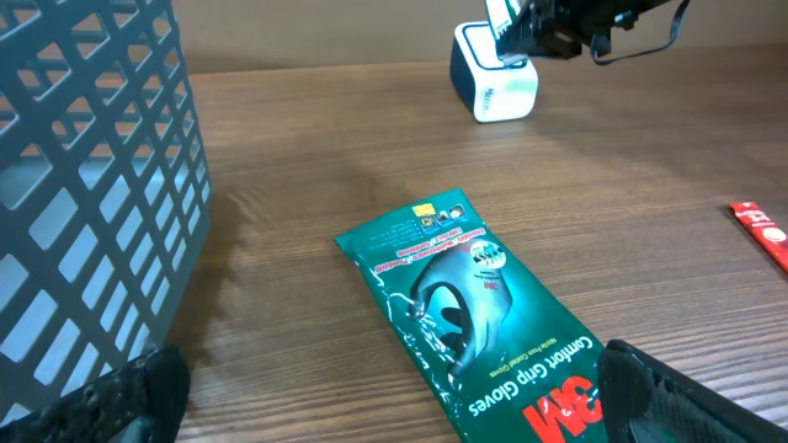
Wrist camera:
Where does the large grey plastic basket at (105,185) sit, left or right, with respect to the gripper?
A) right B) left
B) left
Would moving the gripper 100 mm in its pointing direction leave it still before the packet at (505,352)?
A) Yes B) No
A) Yes
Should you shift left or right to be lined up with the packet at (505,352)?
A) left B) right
B) right
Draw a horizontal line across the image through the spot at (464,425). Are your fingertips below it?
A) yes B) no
B) no
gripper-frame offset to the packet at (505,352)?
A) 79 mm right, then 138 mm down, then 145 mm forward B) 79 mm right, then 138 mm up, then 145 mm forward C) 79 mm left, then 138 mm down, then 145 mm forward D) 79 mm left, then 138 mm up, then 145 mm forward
A) 79 mm right, then 138 mm down, then 145 mm forward
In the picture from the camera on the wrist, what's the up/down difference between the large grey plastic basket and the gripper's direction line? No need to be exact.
4 mm up
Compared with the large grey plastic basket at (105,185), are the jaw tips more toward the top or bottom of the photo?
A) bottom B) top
A) bottom
